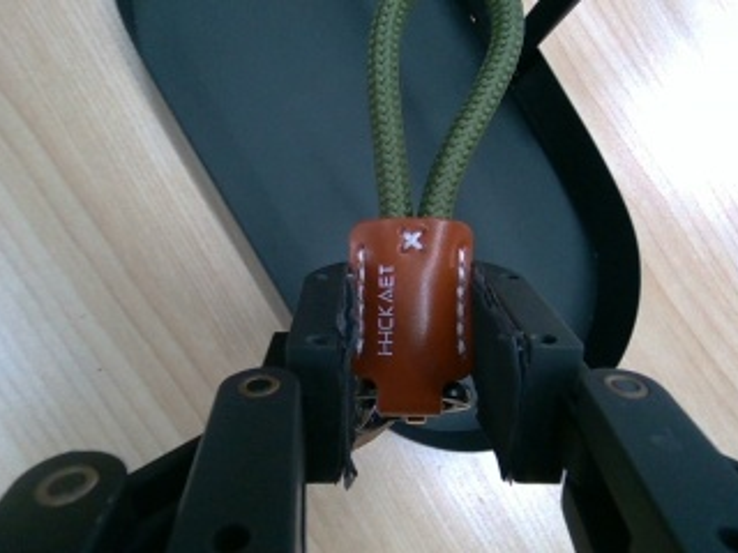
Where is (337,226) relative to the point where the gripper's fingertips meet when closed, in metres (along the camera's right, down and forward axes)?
(-0.023, -0.029, 0.119)

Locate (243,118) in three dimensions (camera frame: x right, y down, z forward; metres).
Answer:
(-0.057, -0.072, 0.228)

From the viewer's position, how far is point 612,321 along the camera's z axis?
0.23m

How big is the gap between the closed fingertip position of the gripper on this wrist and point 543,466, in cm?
4.6

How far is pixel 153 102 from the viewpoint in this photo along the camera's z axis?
0.731ft

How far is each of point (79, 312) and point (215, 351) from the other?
59mm

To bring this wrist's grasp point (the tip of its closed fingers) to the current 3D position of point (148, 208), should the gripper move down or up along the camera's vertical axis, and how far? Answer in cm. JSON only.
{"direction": "up", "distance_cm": 3.6}

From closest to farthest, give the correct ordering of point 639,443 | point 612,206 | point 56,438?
point 639,443, point 56,438, point 612,206

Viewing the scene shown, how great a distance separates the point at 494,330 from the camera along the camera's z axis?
0.273 feet

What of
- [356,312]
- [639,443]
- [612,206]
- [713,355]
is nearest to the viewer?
[639,443]

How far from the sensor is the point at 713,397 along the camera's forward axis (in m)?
0.26

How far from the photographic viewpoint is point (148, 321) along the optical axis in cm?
21.6

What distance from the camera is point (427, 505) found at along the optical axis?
23.0 centimetres

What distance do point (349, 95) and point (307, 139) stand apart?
0.03m

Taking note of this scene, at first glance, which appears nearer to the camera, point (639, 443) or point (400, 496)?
point (639, 443)

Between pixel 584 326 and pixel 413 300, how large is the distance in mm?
181

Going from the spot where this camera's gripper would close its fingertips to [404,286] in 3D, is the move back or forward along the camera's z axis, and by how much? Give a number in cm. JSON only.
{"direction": "back", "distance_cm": 1.8}

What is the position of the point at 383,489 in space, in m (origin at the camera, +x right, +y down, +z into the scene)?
(0.007, 0.097, 0.227)

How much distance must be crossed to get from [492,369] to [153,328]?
0.17 meters

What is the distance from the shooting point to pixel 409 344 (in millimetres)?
94

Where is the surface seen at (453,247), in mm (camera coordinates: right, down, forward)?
(16, -5, 96)

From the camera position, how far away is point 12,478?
20.3cm

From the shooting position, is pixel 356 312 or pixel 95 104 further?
pixel 95 104

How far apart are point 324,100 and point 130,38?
0.295 ft

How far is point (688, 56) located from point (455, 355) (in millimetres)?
270

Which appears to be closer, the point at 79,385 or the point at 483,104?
the point at 483,104

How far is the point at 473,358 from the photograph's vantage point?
3.77 inches
